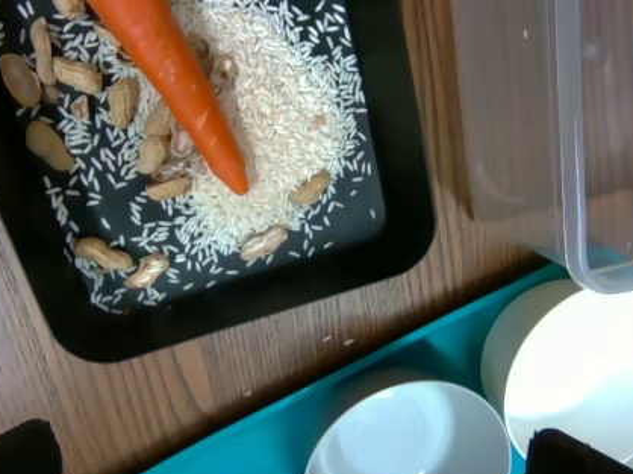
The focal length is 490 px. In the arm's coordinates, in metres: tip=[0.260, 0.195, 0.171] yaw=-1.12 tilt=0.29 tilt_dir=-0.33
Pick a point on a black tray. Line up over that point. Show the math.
Black tray: at (105, 338)
Where the gripper would land: (224, 255)
Error right in the image ≈ -0.060 m
Error up in the image ≈ -0.037 m
Image right, in the arm's axes = (cos(yaw), sin(yaw)) = (cos(-1.12), sin(-1.12)) = (0.436, -0.900)
Image up, in the arm's axes = (-sin(yaw), cos(yaw)) = (0.900, 0.436)
Move = error right * image right + error up * image up = -0.060 * (0.436, -0.900) + (-0.037) * (0.900, 0.436) = (-0.059, 0.038) m
New position = tip + move = (0.260, 0.195) + (-0.059, 0.038) = (0.201, 0.233) m
Distance to move = sqrt((-0.059)^2 + 0.038^2) = 0.070 m
Lined up to begin with (within 0.02 m)? 0.070 >= 0.02, so no
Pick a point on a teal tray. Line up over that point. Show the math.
Teal tray: at (243, 467)
Where the gripper would land: (224, 255)
Error right in the image ≈ 0.008 m
Error up in the image ≈ -0.133 m
Image right, in the arm's axes = (cos(yaw), sin(yaw)) = (cos(-1.12), sin(-1.12)) = (0.436, -0.900)
Image up, in the arm's axes = (-sin(yaw), cos(yaw)) = (0.900, 0.436)
Move = error right * image right + error up * image up = 0.008 * (0.436, -0.900) + (-0.133) * (0.900, 0.436) = (-0.116, -0.065) m
New position = tip + move = (0.260, 0.195) + (-0.116, -0.065) = (0.144, 0.130) m
Distance to move = sqrt((-0.116)^2 + (-0.065)^2) = 0.133 m
Lined up to begin with (within 0.02 m)? 0.133 >= 0.02, so no
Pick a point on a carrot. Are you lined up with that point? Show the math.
Carrot: at (138, 21)
Where the gripper would land: (224, 255)
Error right in the image ≈ -0.035 m
Error up in the image ≈ 0.105 m
Image right, in the arm's axes = (cos(yaw), sin(yaw)) = (cos(-1.12), sin(-1.12)) = (0.436, -0.900)
Image up, in the arm's axes = (-sin(yaw), cos(yaw)) = (0.900, 0.436)
Move = error right * image right + error up * image up = -0.035 * (0.436, -0.900) + 0.105 * (0.900, 0.436) = (0.079, 0.077) m
New position = tip + move = (0.260, 0.195) + (0.079, 0.077) = (0.339, 0.272) m
Distance to move = sqrt(0.079^2 + 0.077^2) = 0.110 m
Lined up (within 0.02 m)? 0.110 >= 0.02, so no
